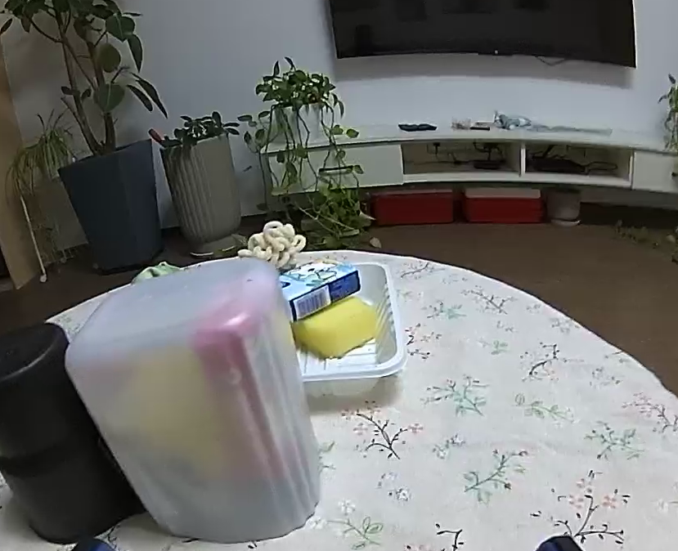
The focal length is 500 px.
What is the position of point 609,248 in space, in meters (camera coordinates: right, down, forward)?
(1.065, -0.158, 1.796)

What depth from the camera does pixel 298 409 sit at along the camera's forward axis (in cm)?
24.3

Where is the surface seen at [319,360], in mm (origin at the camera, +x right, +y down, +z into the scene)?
(-16, 67, 393)

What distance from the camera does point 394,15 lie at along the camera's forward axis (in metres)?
1.933

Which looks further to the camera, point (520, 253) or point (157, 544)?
point (520, 253)

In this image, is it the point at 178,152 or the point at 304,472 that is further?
the point at 178,152

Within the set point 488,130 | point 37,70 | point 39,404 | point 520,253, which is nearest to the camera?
point 39,404

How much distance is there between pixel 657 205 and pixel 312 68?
5.676 feet

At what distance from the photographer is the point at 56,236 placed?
7.643ft

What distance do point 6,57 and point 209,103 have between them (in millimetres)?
1253

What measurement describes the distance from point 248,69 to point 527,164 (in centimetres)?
124.5

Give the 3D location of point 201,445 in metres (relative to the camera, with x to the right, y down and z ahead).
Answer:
(-0.063, 0.076, 0.213)

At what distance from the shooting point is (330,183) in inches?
74.69

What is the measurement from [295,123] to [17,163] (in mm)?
1338

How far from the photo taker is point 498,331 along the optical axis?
409mm

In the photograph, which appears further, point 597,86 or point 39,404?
point 597,86

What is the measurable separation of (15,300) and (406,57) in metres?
2.095

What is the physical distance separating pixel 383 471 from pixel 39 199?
2.536 meters

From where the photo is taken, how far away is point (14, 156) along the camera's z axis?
86.35 inches

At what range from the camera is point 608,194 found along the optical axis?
212.0cm

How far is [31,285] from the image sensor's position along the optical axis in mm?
2204

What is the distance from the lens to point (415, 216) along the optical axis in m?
2.103

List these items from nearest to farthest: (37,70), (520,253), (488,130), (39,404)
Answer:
(39,404)
(520,253)
(488,130)
(37,70)
